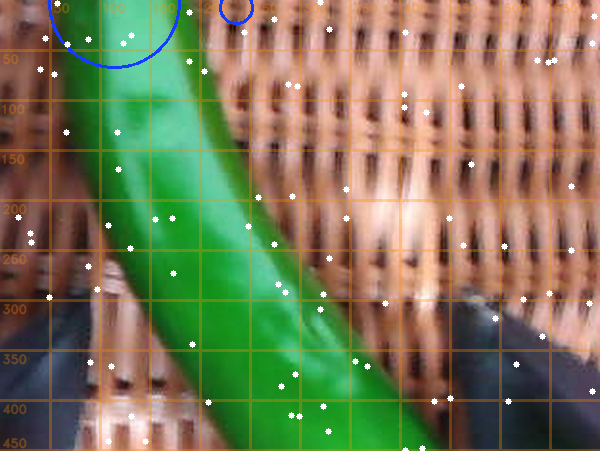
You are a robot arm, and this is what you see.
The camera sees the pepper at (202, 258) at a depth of 11.7 cm.
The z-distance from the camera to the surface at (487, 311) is 12.3 cm.
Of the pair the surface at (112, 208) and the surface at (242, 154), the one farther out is the surface at (242, 154).
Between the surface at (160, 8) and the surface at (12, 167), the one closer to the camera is the surface at (160, 8).
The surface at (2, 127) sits 13.7 cm from the camera.
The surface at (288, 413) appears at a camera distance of 11.9 cm.
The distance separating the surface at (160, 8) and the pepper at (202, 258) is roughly 3.5 cm.
